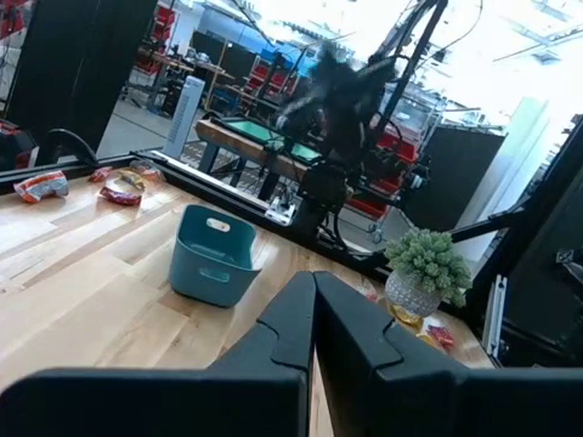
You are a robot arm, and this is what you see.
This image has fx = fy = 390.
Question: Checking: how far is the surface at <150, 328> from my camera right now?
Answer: 36.4 cm

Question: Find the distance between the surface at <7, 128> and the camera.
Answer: 190.9 cm

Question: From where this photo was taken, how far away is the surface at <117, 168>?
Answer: 71.3 cm

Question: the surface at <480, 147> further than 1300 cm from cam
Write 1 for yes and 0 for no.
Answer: 0

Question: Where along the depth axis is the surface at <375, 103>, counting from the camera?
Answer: 62.8 cm

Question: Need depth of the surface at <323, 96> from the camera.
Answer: 60.1 cm

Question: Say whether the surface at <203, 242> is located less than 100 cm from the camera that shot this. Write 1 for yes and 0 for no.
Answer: 1

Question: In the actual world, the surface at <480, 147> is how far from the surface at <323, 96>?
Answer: 503.9 cm

